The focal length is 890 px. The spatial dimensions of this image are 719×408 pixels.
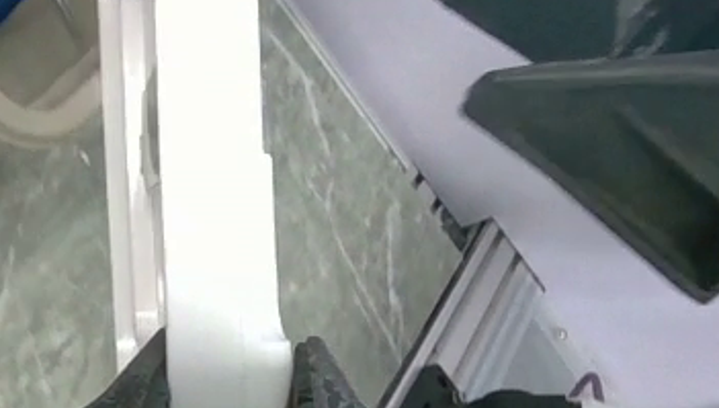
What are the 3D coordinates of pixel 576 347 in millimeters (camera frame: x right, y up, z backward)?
(212, -142, -890)

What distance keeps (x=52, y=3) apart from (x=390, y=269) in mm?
339

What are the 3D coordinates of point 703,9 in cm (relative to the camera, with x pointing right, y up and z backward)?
(10.5, 6.0, -28.4)

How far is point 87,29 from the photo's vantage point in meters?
0.551

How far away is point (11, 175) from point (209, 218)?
1.428 ft

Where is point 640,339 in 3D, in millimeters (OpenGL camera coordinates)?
(267, -131, -870)

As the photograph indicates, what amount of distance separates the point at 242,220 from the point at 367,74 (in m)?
0.711

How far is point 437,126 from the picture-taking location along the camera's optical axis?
2.689ft

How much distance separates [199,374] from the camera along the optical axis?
0.113 metres

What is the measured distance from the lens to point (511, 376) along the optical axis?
797 mm

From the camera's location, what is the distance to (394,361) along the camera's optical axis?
0.695 metres

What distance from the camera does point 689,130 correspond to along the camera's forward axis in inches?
8.33

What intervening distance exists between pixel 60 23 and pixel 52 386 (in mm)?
225

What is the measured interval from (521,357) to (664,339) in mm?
147

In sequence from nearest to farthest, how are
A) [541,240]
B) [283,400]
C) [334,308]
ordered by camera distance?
[283,400] → [334,308] → [541,240]

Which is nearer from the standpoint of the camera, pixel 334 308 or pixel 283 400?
pixel 283 400

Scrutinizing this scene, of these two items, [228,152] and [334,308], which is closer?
[228,152]

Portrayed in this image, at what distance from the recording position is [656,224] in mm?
225

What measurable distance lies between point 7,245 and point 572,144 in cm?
37.7

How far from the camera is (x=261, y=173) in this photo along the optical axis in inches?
4.68

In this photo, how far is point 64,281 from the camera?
20.11 inches

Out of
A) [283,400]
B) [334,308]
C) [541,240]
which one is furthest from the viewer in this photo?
[541,240]
